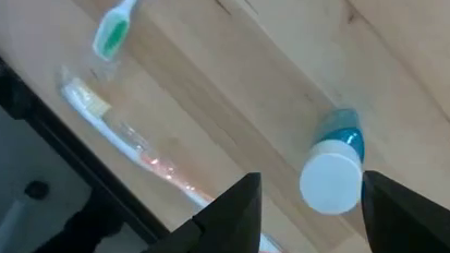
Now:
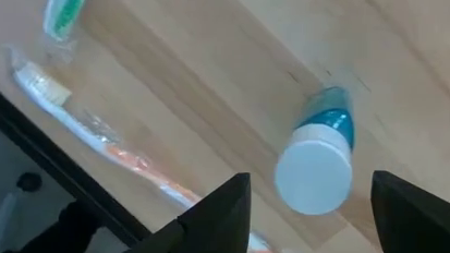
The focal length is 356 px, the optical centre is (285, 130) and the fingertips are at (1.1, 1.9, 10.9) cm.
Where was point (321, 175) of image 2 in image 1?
[339, 180]
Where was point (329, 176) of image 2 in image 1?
[344, 184]
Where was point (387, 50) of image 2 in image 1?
[392, 78]
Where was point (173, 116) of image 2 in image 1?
[201, 129]
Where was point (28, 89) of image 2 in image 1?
[74, 102]
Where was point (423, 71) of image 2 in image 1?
[423, 97]
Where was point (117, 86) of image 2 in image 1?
[152, 102]
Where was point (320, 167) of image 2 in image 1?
[339, 174]
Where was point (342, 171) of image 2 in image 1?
[356, 180]
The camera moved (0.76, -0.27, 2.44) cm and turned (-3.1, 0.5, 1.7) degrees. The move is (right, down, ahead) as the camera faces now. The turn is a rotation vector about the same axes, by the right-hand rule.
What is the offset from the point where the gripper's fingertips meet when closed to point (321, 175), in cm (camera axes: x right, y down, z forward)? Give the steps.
Match in image 1: (339, 180)
Lens distortion: small
Corrected for the turn = (339, 180) rotated by (3.1, -0.5, -1.7) degrees = (337, 159)
Disparity in x = 337 − 321 = 16 px
Pixels from centre = 337 − 285 = 52 px
Depth = (focal length × move right − pixels from centre × move ahead) / disparity = (356 × 0.76 − 52 × 2.44) / 16 = (270.56 − 126.88) / 16 = 143.68 / 16 = 9.0 cm
Right of the camera = (x − centre x) × depth / focal length = (321 − 285) × 9.0 / 356 = 0.9 cm
Down from the camera = (y − centre y) × depth / focal length = (175 − 130) × 9.0 / 356 = 1.1 cm
Offset = (right, down, depth) − fingertips = (0.9, 1.1, 9.0) − (1.1, 1.9, 10.9) = (-0.2, -0.8, -1.9) cm
Between the fingers? maybe
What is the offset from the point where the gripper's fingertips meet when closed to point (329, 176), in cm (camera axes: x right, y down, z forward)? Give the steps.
Match in image 1: (344, 184)
Lens distortion: small
Corrected for the turn = (344, 184) rotated by (3.1, -0.5, -1.7) degrees = (342, 163)
Disparity in x = 342 − 329 = 13 px
Pixels from centre = 342 − 285 = 57 px
Depth = (focal length × move right − pixels from centre × move ahead) / disparity = (356 × 0.76 − 57 × 2.44) / 13 = (270.56 − 139.08) / 13 = 131.48 / 13 = 10.1 cm
Right of the camera = (x − centre x) × depth / focal length = (329 − 285) × 10.1 / 356 = 1.2 cm
Down from the camera = (y − centre y) × depth / focal length = (176 − 130) × 10.1 / 356 = 1.3 cm
Offset = (right, down, depth) − fingertips = (1.2, 1.3, 10.1) − (1.1, 1.9, 10.9) = (0.1, -0.6, -0.8) cm
Between the fingers? yes
